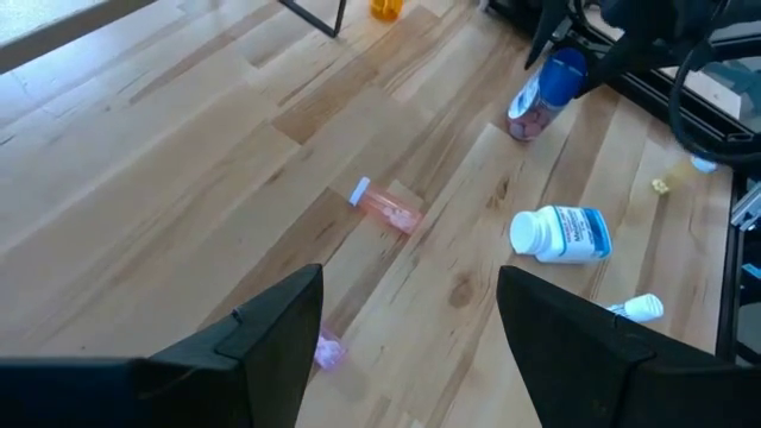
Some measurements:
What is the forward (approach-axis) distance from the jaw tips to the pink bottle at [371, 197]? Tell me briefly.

248 millimeters forward.

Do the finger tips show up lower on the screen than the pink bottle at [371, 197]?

Yes.

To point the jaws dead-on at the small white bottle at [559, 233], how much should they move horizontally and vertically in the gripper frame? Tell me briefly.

It's 150 millimeters to the right and 78 millimeters down.

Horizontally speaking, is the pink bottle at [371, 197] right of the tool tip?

No

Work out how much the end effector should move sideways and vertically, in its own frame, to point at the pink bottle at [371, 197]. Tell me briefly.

It's 22 millimeters to the left and 51 millimeters down.

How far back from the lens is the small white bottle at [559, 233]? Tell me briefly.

Around 350 millimeters.

